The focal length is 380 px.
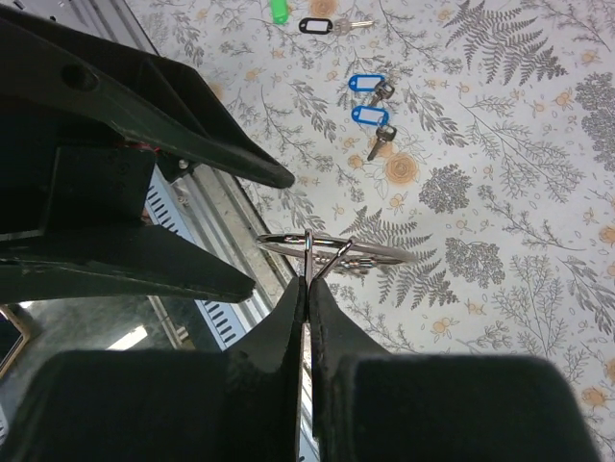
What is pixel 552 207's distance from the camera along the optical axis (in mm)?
423

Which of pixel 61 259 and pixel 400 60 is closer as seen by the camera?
pixel 61 259

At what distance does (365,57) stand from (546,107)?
0.229m

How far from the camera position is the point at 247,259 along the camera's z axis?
1.609ft

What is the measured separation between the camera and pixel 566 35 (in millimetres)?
447

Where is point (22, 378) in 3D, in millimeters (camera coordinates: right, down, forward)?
(-416, 207, 537)

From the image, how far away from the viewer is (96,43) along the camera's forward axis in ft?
0.442

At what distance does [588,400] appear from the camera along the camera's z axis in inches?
15.31

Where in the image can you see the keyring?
(338, 252)

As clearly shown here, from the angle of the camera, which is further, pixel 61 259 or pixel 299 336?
pixel 61 259

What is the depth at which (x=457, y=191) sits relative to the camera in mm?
447

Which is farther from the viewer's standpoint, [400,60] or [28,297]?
[400,60]

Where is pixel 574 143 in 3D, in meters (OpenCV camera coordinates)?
(0.303, -0.105, 0.428)

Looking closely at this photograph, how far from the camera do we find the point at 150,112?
0.127 metres

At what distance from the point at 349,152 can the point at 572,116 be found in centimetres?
26.1

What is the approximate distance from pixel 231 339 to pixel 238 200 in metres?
0.181

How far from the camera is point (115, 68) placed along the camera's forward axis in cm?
14.5

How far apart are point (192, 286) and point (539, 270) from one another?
1.314ft
